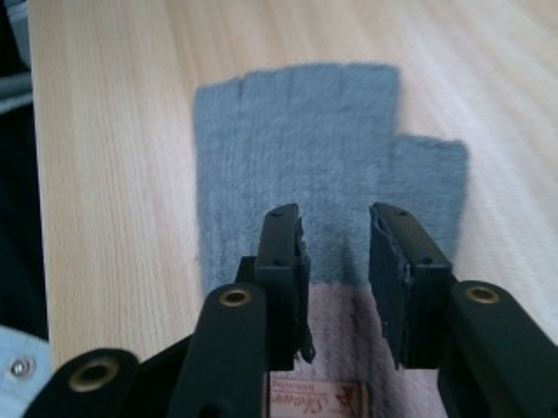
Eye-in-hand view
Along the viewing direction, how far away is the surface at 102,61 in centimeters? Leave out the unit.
20.7

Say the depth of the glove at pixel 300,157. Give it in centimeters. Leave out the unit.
14.6

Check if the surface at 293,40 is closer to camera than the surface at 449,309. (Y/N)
N

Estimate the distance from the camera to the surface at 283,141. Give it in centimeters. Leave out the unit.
15.3

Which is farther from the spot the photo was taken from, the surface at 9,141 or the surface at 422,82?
surface at 9,141

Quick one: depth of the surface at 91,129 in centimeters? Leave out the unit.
19.5

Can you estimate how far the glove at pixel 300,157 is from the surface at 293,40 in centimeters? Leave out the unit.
7.6

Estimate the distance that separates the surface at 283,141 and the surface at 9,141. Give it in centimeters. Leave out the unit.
20.0

